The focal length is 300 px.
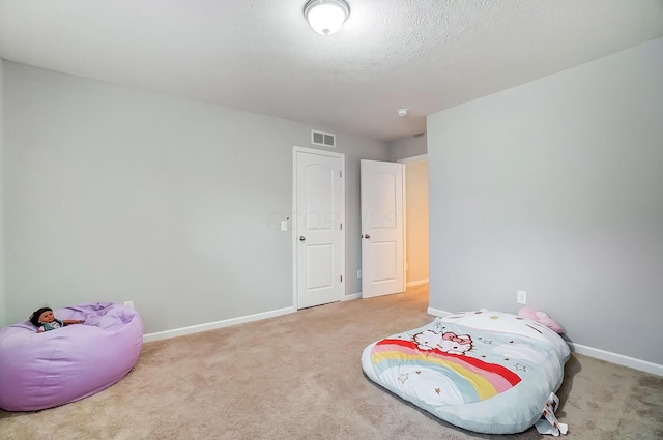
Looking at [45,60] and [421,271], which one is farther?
[421,271]

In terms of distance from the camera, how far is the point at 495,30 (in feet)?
6.87

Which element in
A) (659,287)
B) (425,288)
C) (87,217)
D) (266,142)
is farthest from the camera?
(425,288)

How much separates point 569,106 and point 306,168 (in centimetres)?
281

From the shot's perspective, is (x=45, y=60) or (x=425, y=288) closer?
(x=45, y=60)

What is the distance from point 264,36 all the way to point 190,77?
100cm

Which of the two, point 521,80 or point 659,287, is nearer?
point 659,287

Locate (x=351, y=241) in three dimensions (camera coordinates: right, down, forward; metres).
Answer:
(0.30, 0.33, 4.55)

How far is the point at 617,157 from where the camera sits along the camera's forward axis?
2.39m

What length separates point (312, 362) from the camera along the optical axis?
2.46 metres

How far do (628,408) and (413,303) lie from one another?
8.00 ft

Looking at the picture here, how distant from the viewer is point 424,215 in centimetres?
544

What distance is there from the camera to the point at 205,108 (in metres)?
3.32

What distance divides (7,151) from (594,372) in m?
4.86

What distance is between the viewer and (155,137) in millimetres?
3045

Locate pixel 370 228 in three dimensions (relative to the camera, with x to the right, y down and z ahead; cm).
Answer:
(58, 12, 457)

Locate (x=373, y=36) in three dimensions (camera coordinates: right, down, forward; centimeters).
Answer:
(30, -130, 215)

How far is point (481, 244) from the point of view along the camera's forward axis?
10.7ft

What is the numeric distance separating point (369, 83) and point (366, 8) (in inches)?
39.8

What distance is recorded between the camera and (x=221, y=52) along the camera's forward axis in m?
2.34

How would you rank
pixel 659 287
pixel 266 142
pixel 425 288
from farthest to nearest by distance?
1. pixel 425 288
2. pixel 266 142
3. pixel 659 287

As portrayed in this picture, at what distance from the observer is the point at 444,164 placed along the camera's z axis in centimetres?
358

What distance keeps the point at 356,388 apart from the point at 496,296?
1893 millimetres
